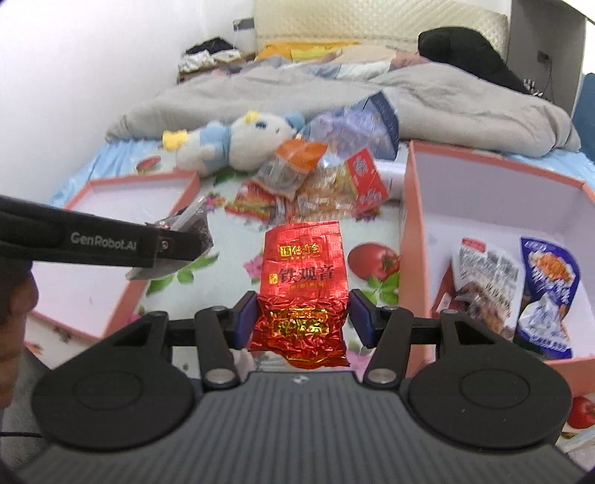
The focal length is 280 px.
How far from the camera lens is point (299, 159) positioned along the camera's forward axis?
1.412 ft

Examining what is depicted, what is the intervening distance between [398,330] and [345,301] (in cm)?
5.7

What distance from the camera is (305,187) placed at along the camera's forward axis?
433 mm

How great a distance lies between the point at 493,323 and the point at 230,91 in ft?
2.574

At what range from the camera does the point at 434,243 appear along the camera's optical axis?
358 mm

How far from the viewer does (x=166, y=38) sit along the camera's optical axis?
132.1 centimetres

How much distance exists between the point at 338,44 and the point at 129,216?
1.612 meters

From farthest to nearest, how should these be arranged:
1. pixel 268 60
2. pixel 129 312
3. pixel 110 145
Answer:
pixel 268 60, pixel 110 145, pixel 129 312

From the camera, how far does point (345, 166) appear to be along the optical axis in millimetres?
442

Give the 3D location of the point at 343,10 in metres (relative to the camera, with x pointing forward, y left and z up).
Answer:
(1.374, -0.264, 1.440)

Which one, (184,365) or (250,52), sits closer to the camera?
(184,365)

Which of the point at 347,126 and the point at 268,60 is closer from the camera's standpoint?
the point at 347,126

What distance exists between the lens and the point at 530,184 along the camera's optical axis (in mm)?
311

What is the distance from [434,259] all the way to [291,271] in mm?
260

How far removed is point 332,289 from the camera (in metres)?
0.141

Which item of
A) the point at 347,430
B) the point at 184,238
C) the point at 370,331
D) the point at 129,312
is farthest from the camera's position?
the point at 129,312

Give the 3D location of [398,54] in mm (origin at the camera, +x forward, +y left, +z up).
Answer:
(882, -377, 690)

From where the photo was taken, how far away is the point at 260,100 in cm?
65.1

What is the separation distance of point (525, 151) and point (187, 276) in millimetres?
797

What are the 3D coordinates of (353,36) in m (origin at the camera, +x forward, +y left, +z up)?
(1.479, -0.335, 1.283)

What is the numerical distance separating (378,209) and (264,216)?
177 mm

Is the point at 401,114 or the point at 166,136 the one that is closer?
the point at 166,136

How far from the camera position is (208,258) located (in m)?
0.360
